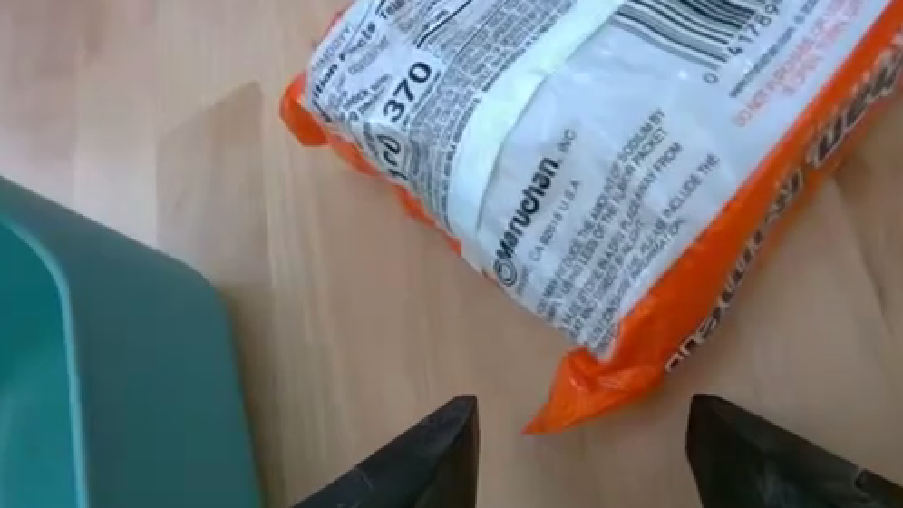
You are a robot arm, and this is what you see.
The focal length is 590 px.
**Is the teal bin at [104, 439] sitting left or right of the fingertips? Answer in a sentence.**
To line up with the teal bin, the gripper must shift left.

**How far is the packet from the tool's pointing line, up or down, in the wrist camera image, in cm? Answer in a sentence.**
In the gripper's frame, the packet's up/down displacement from the approach line is 5.3 cm up.

